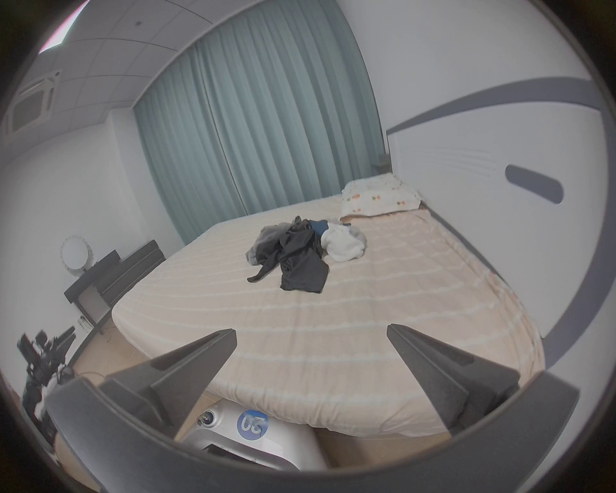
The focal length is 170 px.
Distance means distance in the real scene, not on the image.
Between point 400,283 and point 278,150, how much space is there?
1.705m

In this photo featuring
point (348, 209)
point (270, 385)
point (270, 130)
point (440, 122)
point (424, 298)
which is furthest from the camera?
point (270, 130)

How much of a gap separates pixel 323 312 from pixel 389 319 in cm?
16.2

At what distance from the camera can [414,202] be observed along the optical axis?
2.360ft

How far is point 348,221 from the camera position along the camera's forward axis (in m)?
0.834

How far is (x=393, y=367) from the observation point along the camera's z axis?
238 millimetres

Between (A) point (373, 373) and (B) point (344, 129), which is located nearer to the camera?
(A) point (373, 373)

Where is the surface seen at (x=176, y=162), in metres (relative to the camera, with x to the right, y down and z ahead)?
(-1.871, -1.207, 1.835)

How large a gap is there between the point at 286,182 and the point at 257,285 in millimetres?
1436

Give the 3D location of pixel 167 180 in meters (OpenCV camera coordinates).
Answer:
(-2.198, -1.033, 2.020)

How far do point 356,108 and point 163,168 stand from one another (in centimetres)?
277.1

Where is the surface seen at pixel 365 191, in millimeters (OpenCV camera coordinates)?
(323, -309, 876)

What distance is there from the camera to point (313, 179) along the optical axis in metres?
1.679

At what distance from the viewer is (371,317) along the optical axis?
34.7cm

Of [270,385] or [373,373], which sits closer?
[373,373]

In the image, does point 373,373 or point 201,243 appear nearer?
point 373,373

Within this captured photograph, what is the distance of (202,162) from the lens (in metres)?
1.782

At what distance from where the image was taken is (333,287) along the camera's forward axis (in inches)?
18.61

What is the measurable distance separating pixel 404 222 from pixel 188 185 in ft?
8.603

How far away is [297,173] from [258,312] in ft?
5.088

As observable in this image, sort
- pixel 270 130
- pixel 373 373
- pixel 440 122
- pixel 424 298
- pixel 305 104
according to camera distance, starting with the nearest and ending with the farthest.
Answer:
1. pixel 373 373
2. pixel 424 298
3. pixel 440 122
4. pixel 305 104
5. pixel 270 130

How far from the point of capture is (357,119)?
132.3 cm

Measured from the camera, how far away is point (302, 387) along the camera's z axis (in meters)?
0.256
